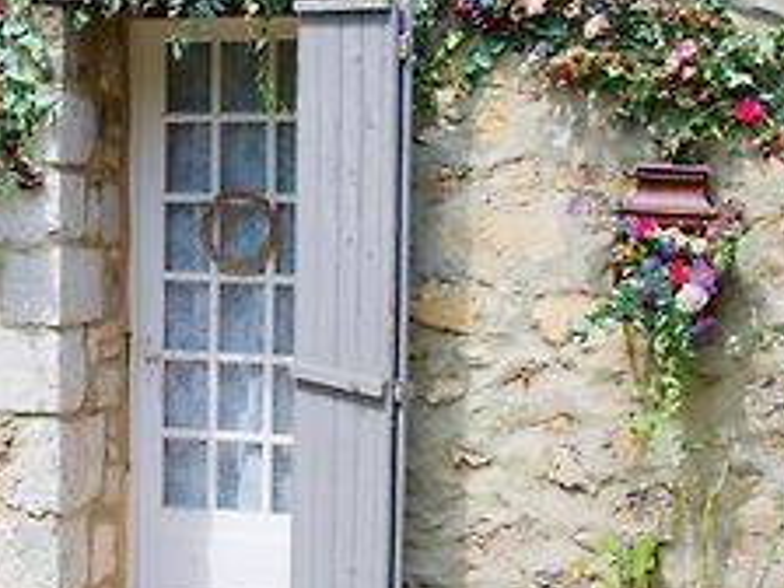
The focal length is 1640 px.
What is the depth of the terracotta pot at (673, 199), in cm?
518.0
